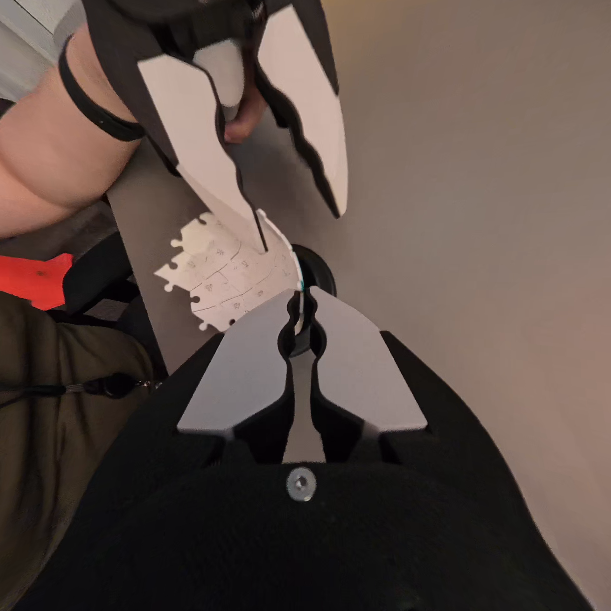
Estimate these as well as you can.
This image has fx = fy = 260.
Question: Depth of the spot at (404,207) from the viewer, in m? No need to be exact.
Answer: It's roughly 0.18 m from the lens.

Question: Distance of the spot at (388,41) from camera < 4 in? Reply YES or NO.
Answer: NO

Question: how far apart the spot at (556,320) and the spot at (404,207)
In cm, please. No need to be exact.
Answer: Roughly 11 cm.

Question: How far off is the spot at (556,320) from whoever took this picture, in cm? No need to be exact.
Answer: Maybe 14 cm.

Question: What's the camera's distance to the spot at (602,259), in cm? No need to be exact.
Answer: The camera is 14 cm from the spot at (602,259).

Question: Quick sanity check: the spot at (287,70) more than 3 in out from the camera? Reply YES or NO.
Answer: YES

